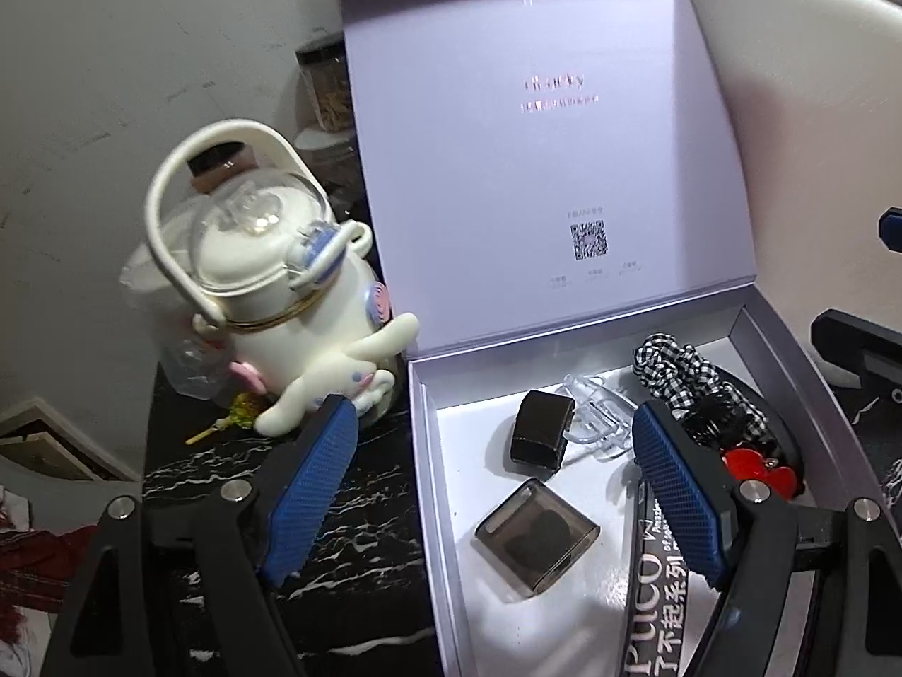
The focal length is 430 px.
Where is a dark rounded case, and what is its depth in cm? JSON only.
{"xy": [541, 434], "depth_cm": 21.4}
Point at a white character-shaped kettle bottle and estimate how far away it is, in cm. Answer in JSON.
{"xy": [281, 296], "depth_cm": 17.7}
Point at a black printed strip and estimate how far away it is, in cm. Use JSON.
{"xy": [656, 600], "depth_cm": 15.7}
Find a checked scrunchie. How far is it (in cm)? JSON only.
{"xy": [677, 366], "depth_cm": 23.1}
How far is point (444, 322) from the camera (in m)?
0.233
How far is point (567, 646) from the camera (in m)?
0.162
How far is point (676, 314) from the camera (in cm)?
24.7
